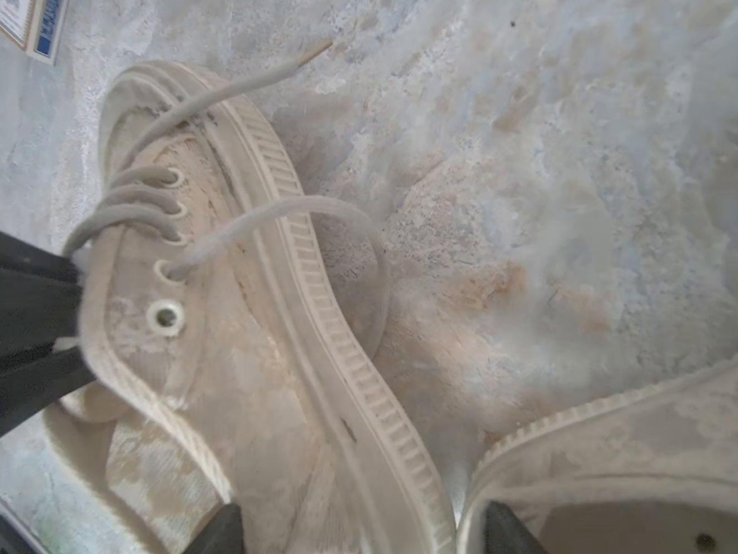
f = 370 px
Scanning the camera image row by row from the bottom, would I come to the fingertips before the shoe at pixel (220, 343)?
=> Yes.
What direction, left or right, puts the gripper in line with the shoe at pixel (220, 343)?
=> Left.
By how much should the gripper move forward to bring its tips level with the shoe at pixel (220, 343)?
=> Around 1.2 in.
